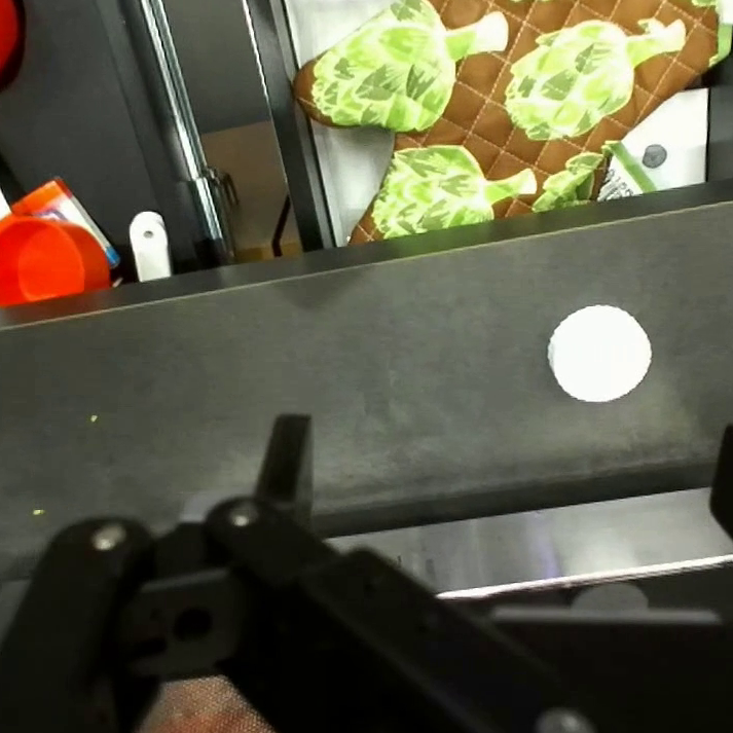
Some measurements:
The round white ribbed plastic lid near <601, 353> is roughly 53 mm across.
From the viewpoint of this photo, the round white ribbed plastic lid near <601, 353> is 413 mm away.
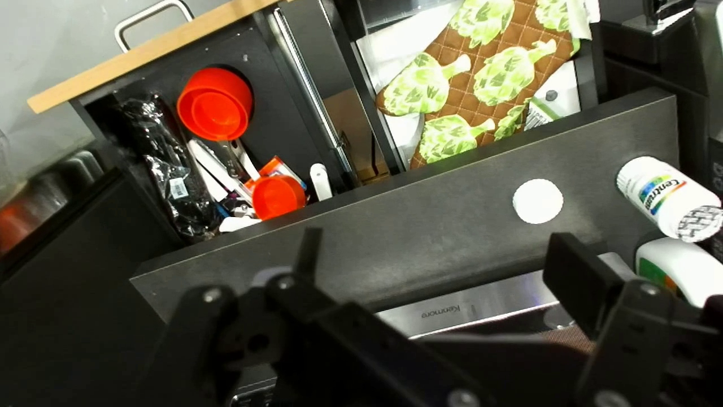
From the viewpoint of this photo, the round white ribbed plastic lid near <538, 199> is 487 mm away.
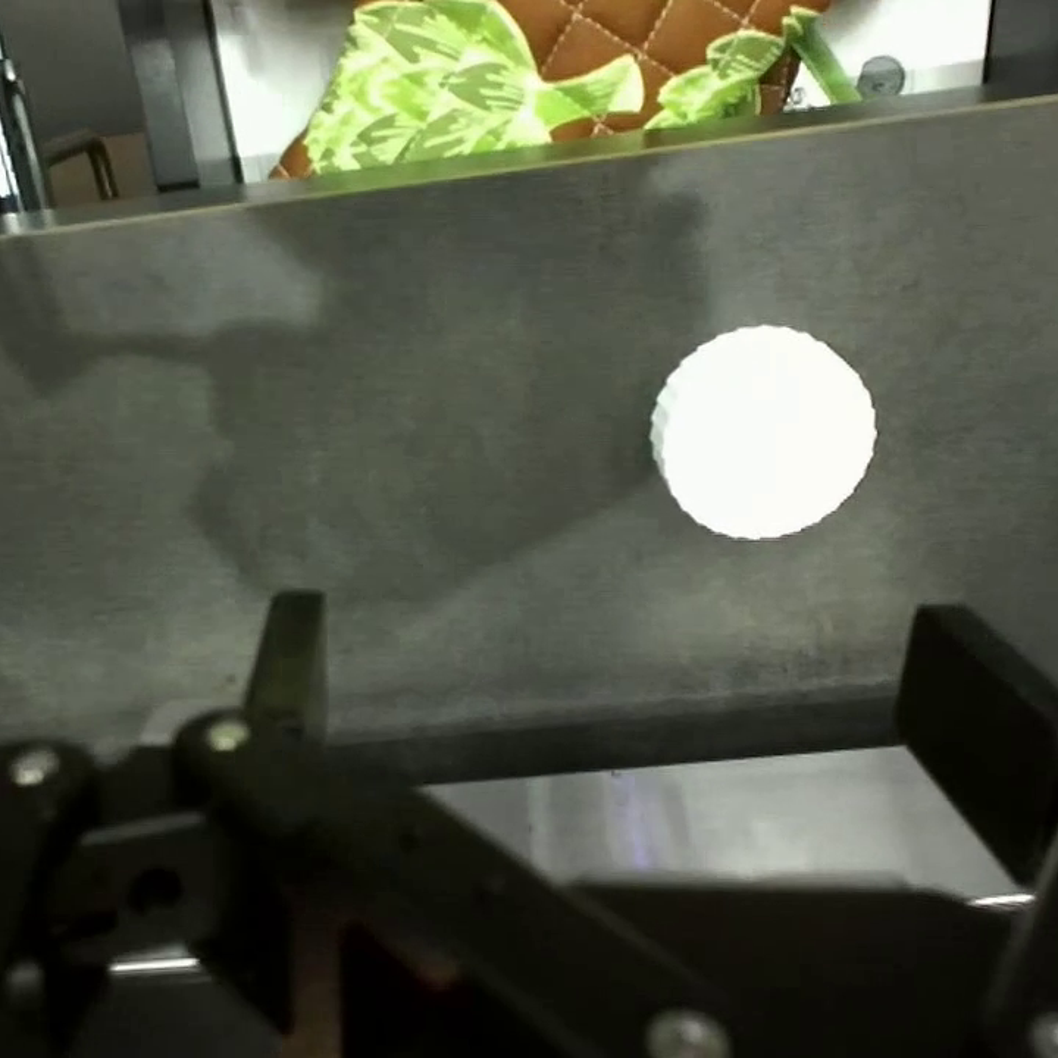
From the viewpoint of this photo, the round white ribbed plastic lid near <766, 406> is 268 mm away.
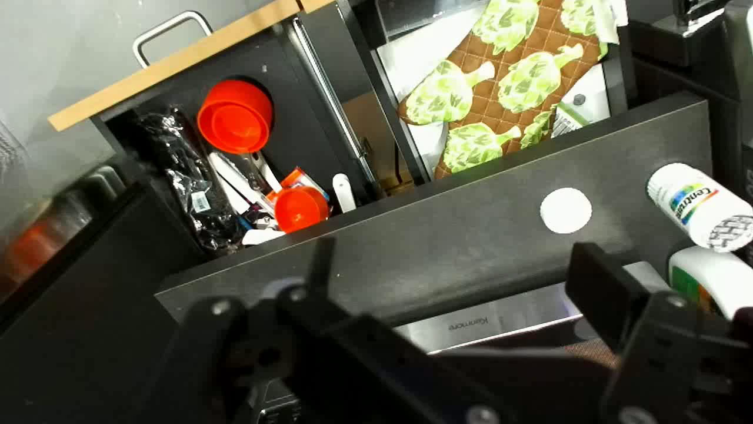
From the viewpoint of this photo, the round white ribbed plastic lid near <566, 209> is 496 mm away.
